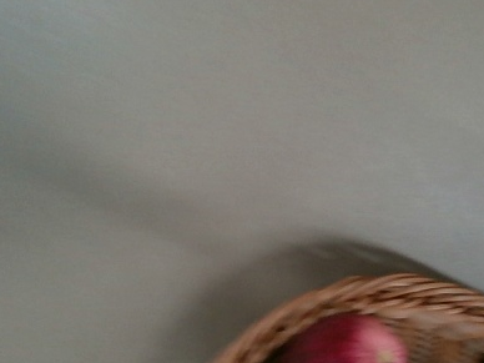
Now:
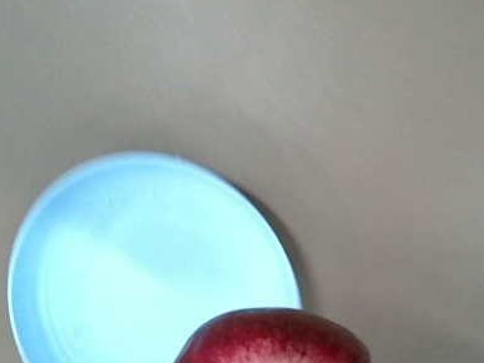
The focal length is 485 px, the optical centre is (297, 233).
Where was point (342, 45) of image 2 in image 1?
out of view
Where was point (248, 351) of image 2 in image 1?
moved
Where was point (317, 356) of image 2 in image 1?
moved
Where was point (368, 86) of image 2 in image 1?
out of view
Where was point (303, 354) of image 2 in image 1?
moved
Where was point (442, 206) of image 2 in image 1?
out of view
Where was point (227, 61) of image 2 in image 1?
out of view
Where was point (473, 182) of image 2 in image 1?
out of view
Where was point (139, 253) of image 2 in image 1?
out of view
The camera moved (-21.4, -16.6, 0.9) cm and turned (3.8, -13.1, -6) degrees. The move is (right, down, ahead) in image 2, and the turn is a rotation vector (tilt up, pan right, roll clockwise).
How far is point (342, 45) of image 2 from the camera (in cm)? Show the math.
Same point in image 1: out of view, so can't triangulate
Depth: about 29.0 cm
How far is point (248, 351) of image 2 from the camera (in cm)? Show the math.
Same point in image 1: it moved, so can't triangulate
Depth: about 12.8 cm
